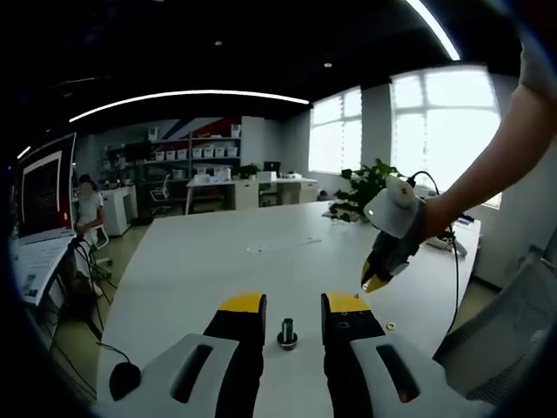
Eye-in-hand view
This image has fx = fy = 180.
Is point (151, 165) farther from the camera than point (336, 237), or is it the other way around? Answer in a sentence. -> Point (151, 165) is further away.
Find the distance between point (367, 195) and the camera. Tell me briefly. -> 96.5cm.
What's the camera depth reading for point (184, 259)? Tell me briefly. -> 53.6cm or so.
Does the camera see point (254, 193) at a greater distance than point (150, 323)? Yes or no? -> Yes.
